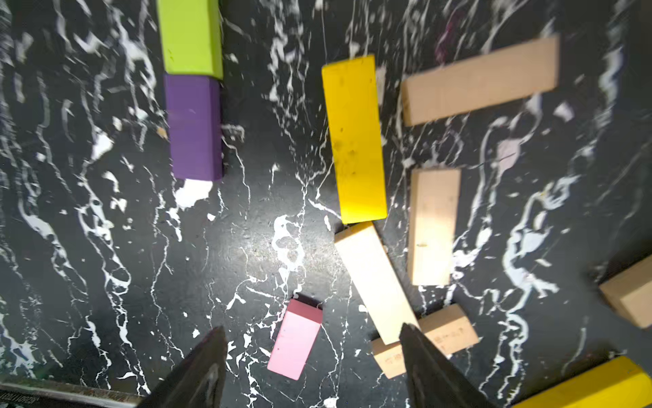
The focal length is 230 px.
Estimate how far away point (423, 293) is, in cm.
17.7
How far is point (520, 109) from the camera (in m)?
0.139
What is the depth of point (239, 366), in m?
0.215
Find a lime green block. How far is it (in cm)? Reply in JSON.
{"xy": [188, 19], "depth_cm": 12.9}
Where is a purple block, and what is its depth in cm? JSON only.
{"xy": [191, 91], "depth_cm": 14.1}
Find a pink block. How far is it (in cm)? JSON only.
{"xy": [302, 320], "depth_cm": 17.7}
